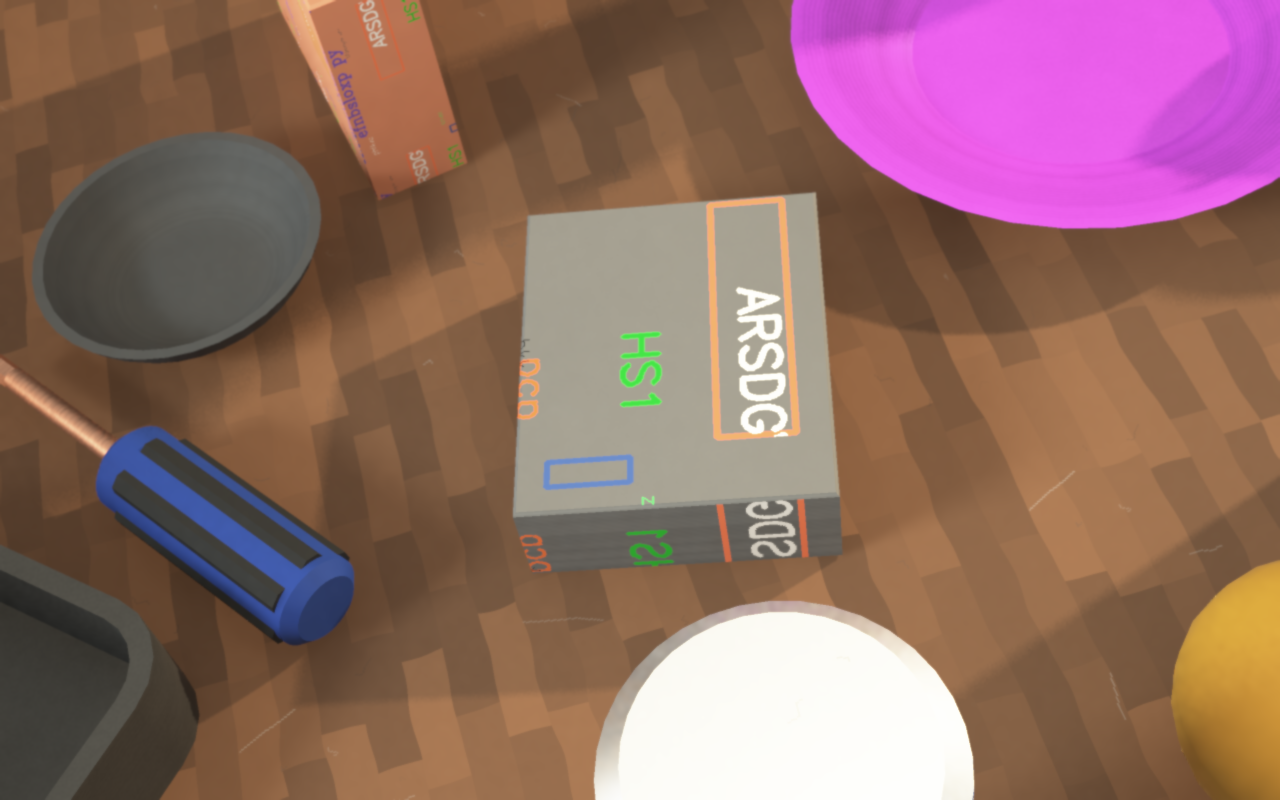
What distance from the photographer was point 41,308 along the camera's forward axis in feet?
1.483

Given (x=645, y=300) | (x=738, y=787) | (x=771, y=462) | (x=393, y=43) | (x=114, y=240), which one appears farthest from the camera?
(x=114, y=240)

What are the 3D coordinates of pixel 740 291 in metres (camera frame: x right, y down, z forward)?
(0.025, -0.027, 0.418)

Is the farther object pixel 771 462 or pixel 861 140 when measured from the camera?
pixel 861 140

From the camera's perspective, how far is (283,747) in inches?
15.48

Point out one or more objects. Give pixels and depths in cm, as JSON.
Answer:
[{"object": "screwdriver", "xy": [209, 522], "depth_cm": 40.2}]

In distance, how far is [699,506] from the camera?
0.385m

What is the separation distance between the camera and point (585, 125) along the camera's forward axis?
1.625ft

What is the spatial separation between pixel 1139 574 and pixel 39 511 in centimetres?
27.5

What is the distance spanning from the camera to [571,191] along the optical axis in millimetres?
481

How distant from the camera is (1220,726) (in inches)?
12.85

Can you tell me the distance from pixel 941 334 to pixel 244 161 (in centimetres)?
20.1

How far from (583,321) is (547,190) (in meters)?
0.077

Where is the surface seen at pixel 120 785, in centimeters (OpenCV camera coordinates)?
(-11.4, 8.5, 37.3)

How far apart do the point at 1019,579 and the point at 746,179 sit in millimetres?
144

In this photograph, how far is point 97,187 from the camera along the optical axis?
47.8 centimetres

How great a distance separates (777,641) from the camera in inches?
9.65

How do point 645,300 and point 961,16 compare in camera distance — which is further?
point 961,16
